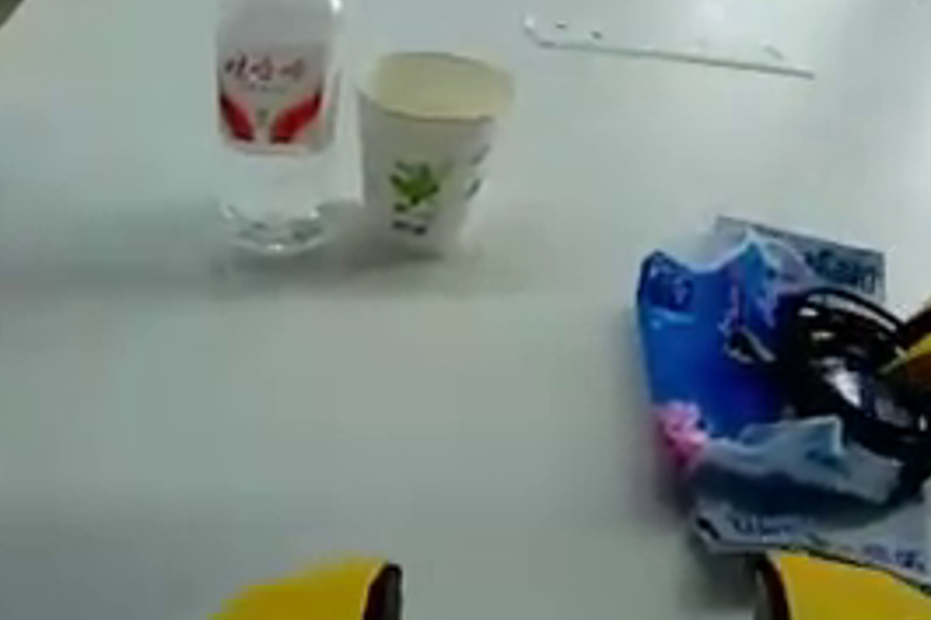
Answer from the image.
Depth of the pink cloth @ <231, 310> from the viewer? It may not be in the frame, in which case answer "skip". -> skip
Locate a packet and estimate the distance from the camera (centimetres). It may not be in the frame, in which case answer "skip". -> <761, 401>, 30.1cm
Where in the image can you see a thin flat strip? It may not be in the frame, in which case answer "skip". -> <663, 43>
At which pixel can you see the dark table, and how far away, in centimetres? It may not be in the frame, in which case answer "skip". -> skip
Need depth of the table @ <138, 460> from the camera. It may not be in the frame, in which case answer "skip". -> 22.4cm.
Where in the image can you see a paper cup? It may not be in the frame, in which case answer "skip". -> <432, 145>
